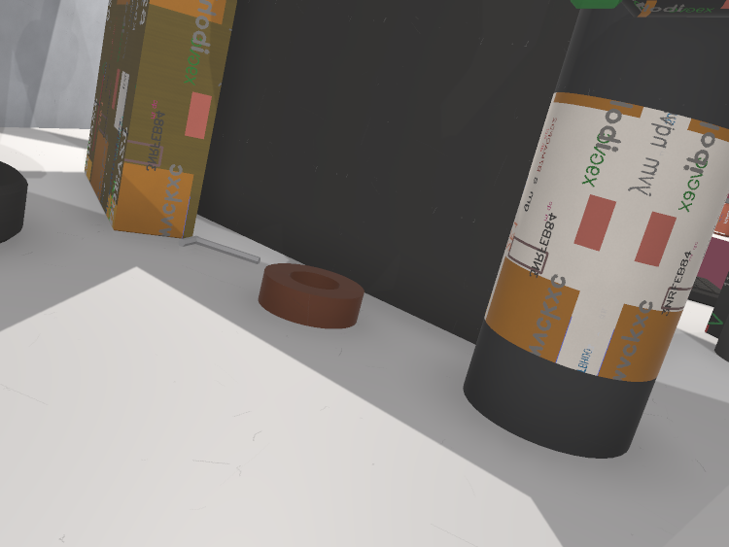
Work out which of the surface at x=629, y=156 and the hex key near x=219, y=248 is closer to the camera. The surface at x=629, y=156
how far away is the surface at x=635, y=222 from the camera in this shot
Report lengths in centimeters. 27.9 centimeters
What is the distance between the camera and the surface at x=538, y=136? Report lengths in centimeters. 39.6 centimeters
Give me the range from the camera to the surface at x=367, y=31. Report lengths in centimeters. 46.9 centimeters
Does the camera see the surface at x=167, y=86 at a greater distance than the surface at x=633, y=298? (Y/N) Y
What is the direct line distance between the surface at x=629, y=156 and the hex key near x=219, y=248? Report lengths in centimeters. 30.4 centimeters
